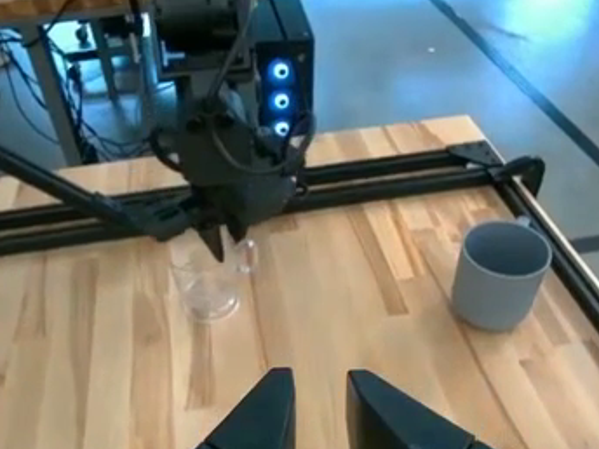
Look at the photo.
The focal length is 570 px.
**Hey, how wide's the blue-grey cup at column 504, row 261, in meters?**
0.079

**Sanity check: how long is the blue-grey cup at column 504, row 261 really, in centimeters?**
11.5

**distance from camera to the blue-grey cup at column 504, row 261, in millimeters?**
596

